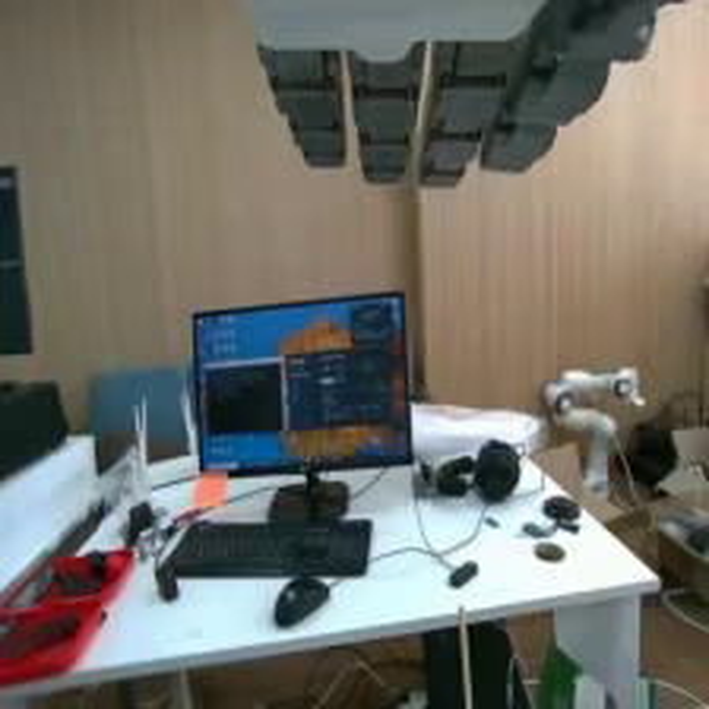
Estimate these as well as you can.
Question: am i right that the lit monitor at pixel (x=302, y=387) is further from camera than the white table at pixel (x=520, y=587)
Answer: Yes

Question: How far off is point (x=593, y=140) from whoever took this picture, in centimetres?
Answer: 260.4 centimetres.

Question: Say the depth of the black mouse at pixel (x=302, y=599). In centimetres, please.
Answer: Close to 75.6 centimetres.

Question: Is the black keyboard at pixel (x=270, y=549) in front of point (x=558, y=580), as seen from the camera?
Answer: No

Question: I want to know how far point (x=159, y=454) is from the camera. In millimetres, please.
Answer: Point (x=159, y=454) sits about 2403 millimetres away.

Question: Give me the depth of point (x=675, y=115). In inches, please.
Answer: It's roughly 103.9 inches from the lens.

